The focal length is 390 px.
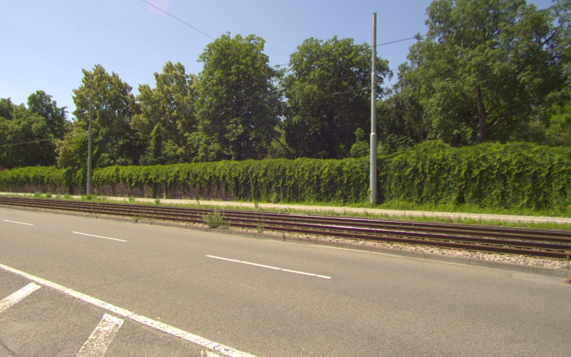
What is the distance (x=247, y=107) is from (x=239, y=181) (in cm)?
747

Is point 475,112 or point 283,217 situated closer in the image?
point 283,217

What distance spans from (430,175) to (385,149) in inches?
860

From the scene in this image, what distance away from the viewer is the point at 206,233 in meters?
11.9

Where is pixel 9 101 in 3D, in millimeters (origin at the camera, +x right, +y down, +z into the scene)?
(-51399, -13901, 67088)

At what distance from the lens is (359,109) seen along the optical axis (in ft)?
106

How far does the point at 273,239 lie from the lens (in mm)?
10688

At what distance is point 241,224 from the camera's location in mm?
15412

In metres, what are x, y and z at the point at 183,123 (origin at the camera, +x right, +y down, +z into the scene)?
(-11.34, -5.91, 41.89)

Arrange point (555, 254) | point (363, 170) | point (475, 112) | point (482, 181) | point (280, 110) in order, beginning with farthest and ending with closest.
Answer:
point (280, 110)
point (475, 112)
point (363, 170)
point (482, 181)
point (555, 254)

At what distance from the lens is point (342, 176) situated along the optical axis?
23.0 metres

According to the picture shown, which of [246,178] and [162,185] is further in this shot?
[162,185]

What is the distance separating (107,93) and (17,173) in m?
20.2

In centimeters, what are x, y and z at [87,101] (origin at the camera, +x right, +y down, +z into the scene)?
(-2460, -930, 4579)

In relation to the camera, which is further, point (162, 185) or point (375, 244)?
point (162, 185)

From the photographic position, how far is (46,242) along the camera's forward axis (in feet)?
30.6

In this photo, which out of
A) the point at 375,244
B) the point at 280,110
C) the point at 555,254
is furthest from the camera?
the point at 280,110

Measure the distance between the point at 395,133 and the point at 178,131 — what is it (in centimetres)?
2397

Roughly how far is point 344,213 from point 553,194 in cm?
862

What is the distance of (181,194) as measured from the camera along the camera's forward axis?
1247 inches

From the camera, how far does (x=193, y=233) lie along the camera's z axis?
11968mm

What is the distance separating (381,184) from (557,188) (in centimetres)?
749

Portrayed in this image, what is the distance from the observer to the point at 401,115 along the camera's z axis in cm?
4240
